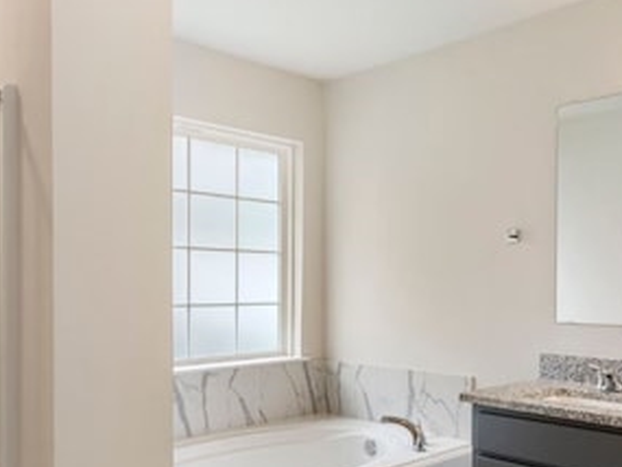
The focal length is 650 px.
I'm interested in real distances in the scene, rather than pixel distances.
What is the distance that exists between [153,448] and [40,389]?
0.91 ft

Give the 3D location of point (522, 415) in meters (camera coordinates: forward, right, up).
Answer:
(2.06, 0.71, -0.61)

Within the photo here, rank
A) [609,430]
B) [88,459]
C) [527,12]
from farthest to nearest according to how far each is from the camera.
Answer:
[527,12] → [609,430] → [88,459]

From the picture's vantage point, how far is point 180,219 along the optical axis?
3437 millimetres

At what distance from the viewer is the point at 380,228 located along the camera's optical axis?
3.49 m

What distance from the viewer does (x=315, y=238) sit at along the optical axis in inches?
150

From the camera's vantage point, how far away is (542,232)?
8.90 ft

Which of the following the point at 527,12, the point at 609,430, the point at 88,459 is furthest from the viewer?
the point at 527,12

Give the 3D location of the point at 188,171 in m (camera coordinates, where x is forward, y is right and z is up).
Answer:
(3.48, -0.59, 0.30)

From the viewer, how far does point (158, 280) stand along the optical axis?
159cm

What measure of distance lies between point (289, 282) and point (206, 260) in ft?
1.70

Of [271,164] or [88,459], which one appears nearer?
[88,459]

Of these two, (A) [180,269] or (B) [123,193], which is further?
(A) [180,269]

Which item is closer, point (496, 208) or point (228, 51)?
point (496, 208)

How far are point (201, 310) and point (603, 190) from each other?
2056 millimetres

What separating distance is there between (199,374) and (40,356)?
1840 mm

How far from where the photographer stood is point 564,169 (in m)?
2.64

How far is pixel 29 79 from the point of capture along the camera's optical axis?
161cm

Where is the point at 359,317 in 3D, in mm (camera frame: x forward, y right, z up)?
(3584, 278, -470)

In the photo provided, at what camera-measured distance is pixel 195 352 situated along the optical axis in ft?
11.2

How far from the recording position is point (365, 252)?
3.57 meters

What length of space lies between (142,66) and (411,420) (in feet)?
7.53

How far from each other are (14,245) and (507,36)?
2217 millimetres
